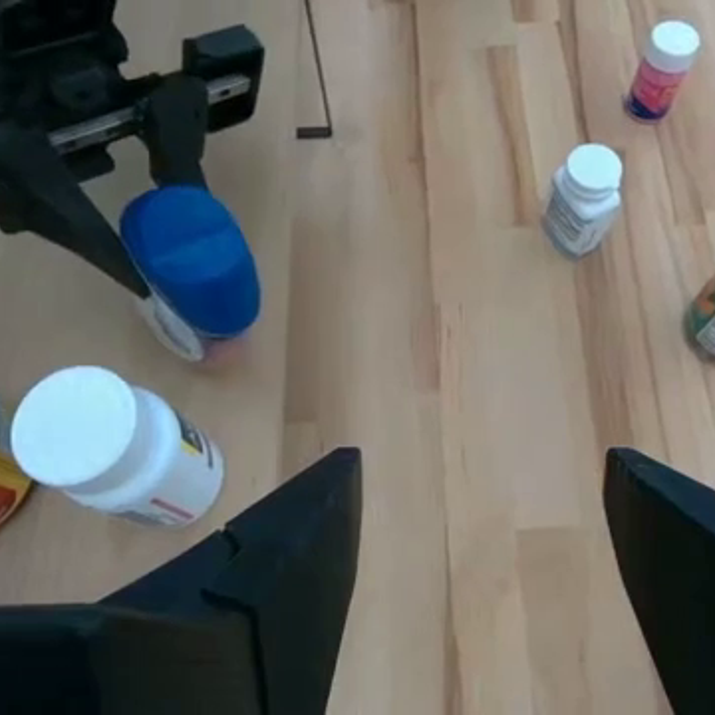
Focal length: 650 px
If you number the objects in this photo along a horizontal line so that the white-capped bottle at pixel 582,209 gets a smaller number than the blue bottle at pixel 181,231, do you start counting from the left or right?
Right

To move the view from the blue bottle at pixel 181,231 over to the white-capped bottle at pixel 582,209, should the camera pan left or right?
Right

